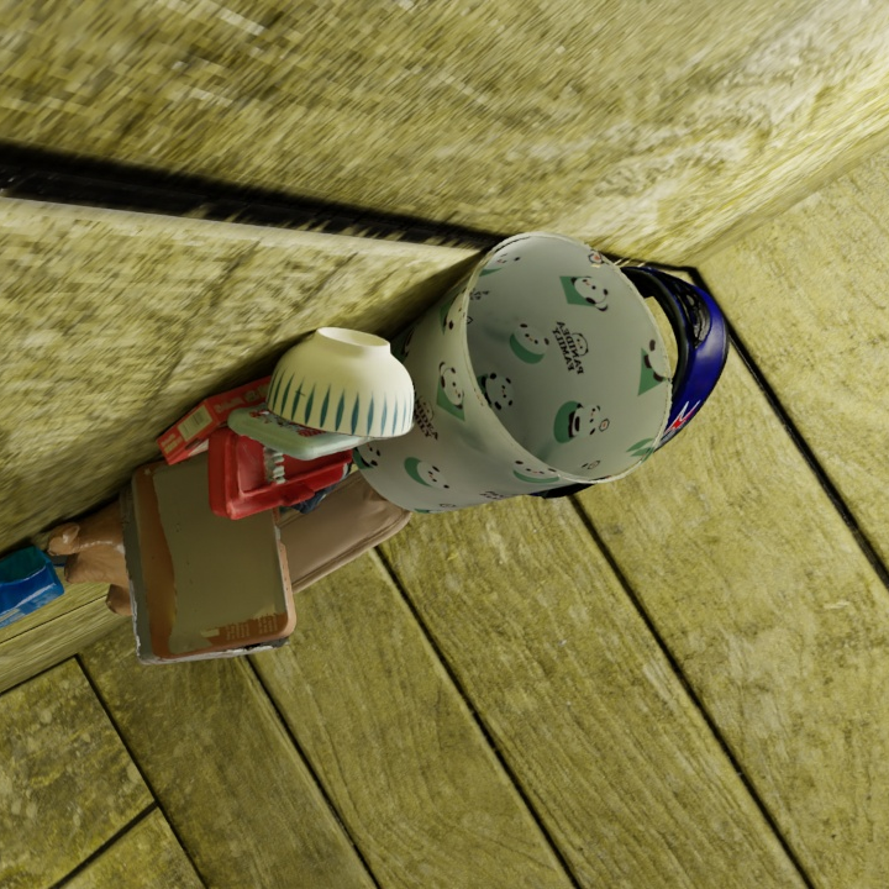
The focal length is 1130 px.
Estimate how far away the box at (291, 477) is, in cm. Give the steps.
Edge pixels: (211, 440), (366, 440)
True size ≈ 13.0 cm
Size in pixels = 366 - 211 = 155 px
Distance from the camera = focal length * true size / size in pixels = 1130 * 13.0 / 155 = 94.8 cm
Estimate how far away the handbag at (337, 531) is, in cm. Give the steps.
Edge pixels: (292, 585), (410, 512)
True size ≈ 18.0 cm
Size in pixels = sqrt((410 - 292)^2 + (585 - 512)^2) = 139 px
Distance from the camera = focal length * true size / size in pixels = 1130 * 18.0 / 139 = 146.3 cm
